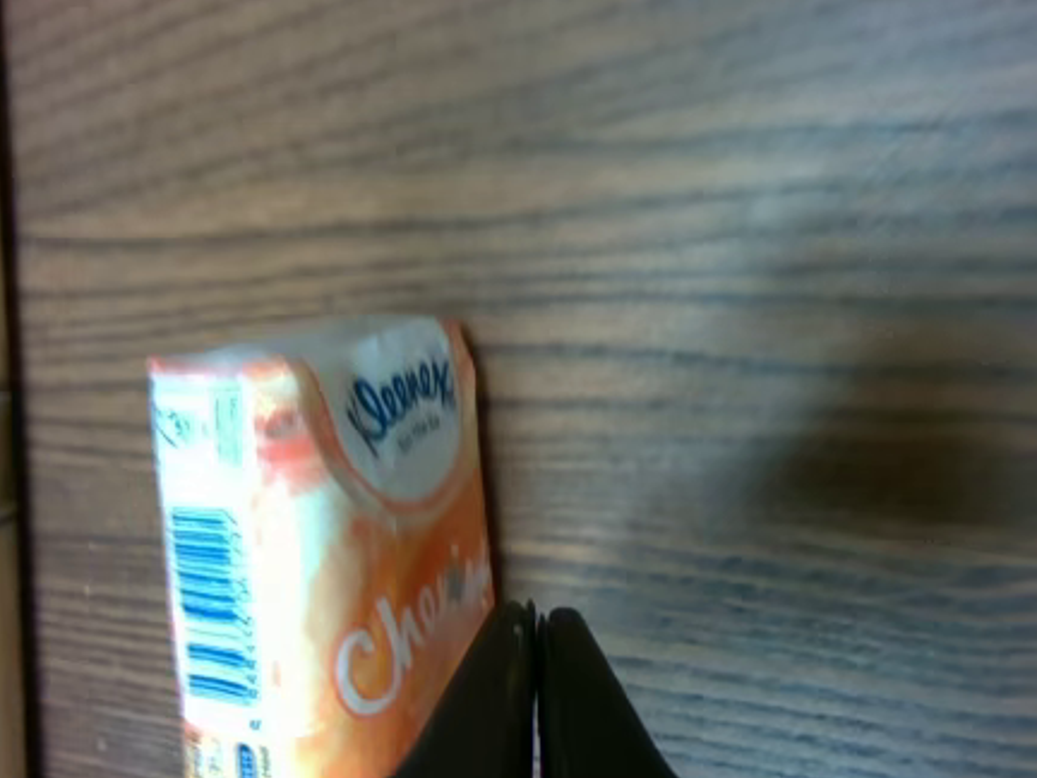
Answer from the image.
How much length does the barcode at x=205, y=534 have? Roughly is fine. 1 inch
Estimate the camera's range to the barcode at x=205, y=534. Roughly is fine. 4 inches
